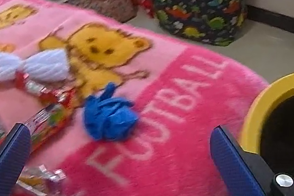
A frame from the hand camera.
**Tell me the width of the blue glove at [107, 114] in the real world. Give it in millimetres. Leave out the unit.**
63

**How far into the scene is the blue glove at [107, 114], counting from the camera? Give it in millimetres. Leave out the unit.**
265

